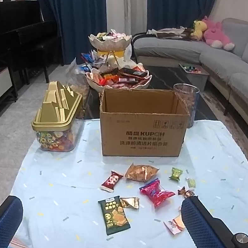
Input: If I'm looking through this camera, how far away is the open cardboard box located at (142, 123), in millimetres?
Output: 481 millimetres
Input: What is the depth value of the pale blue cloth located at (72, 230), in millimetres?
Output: 390 millimetres
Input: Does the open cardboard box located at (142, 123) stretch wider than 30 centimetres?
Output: nope
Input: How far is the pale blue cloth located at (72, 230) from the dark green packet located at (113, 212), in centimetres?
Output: 10.1 centimetres
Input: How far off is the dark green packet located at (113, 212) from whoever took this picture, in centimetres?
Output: 41.1 centimetres
